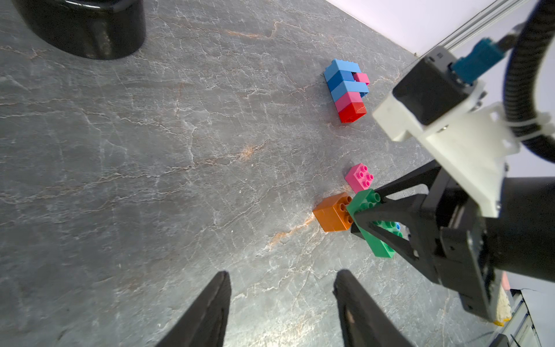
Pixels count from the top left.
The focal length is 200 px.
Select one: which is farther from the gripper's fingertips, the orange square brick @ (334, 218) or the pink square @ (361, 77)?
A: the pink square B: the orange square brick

A

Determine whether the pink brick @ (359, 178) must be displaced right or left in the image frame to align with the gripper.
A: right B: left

B

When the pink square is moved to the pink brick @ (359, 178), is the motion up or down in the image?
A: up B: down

B

